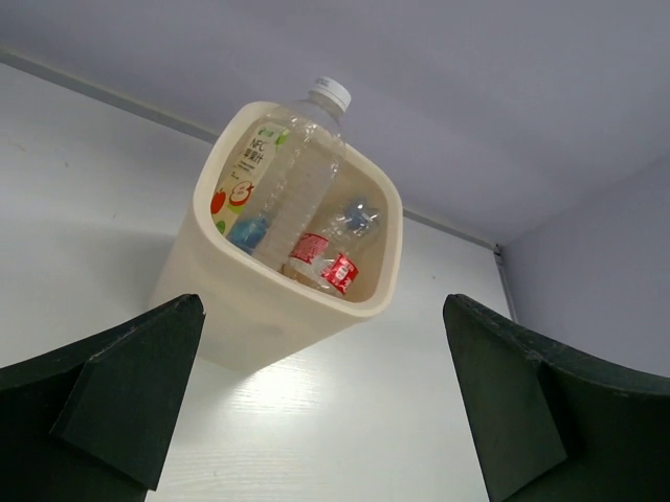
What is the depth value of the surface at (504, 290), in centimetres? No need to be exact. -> ~101 centimetres.
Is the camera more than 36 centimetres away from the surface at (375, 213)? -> Yes.
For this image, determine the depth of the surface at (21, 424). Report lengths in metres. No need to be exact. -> ~0.07 metres.
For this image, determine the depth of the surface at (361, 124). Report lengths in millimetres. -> ~735 millimetres.
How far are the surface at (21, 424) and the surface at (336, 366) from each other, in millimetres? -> ~586 millimetres.
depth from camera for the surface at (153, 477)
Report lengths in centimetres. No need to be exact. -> ~11 centimetres.
